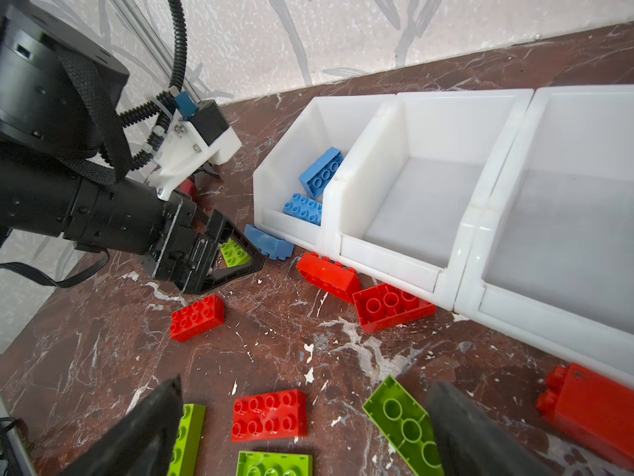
For the log: distance between the spot at pixel x=598, y=211 and the upturned lime lego near x=404, y=421? [m] A rough figure will do.
Answer: around 0.23 m
For the log: distance between the red lego near x=269, y=413 and the spot at pixel x=359, y=25? [m] A rough figure will do.
Answer: around 0.58 m
For the log: distance between the spot at pixel x=442, y=117 and the spot at pixel x=309, y=166? [m] A rough figure will do.
Answer: around 0.17 m
For the log: distance between the spot at pixel x=578, y=125 and the spot at pixel x=412, y=243? [m] A rough figure will do.
Answer: around 0.15 m
Checking: how far is the spot at pixel x=412, y=243 from my camera right now? [m] A rough figure will do.
Answer: around 0.28 m
Identify the one closer to the camera: the upturned lime lego near x=404, y=421 or the red lego near x=269, y=413.
Answer: the upturned lime lego
